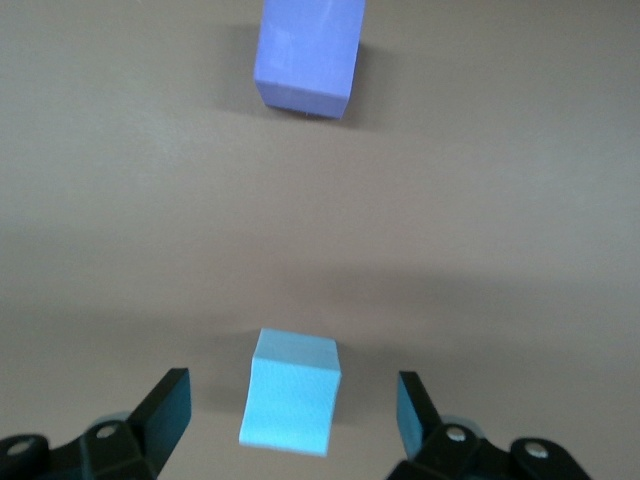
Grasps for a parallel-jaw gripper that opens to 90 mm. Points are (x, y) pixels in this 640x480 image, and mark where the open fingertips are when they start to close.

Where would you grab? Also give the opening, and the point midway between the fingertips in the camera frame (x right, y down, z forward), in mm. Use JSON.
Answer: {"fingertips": [[238, 376], [344, 393]], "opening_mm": 79, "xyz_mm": [-23, 106, 285]}

